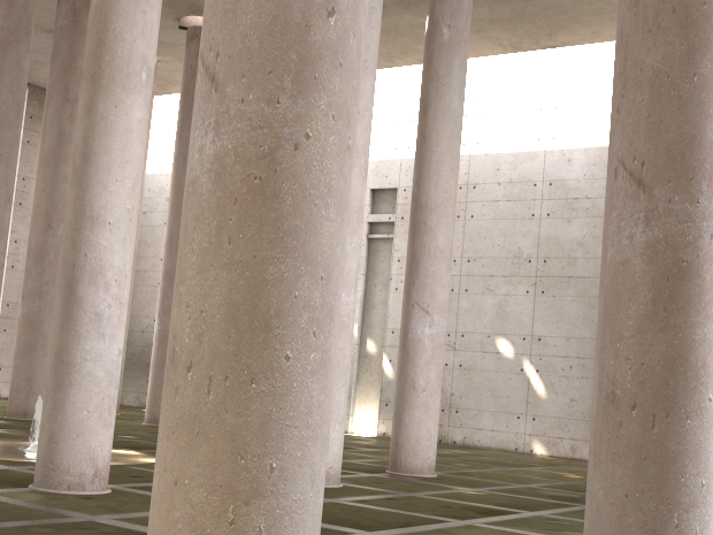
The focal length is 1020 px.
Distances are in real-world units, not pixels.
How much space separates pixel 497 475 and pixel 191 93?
13240mm

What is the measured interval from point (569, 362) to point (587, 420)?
1.55 m

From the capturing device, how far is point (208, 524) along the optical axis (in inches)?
174

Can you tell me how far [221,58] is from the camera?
4.73 m

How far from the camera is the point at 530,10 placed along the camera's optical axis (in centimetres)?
2398

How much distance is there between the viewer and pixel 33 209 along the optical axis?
78.4 ft

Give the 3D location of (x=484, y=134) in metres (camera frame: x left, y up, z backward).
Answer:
(-3.65, 3.79, -28.95)

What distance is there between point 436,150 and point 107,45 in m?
7.40

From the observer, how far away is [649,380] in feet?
19.2

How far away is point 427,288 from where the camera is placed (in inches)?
685

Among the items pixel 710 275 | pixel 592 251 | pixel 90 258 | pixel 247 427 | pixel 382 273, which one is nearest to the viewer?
pixel 247 427

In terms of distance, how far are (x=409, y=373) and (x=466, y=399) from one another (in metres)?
11.1

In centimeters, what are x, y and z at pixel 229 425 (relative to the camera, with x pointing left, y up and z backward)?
(55, -69, -445)

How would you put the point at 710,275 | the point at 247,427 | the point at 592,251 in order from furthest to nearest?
the point at 592,251 > the point at 710,275 > the point at 247,427

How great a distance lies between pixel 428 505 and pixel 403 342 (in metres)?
5.02

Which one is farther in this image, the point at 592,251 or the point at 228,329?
the point at 592,251

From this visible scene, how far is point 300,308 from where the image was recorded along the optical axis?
458 cm

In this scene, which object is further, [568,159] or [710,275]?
[568,159]

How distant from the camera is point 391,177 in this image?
100 ft

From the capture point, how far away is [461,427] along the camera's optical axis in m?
28.0

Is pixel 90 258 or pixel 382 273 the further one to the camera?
pixel 382 273

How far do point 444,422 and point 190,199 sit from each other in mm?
24252

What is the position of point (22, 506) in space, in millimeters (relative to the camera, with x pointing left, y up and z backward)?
(3180, -2280, -9761)
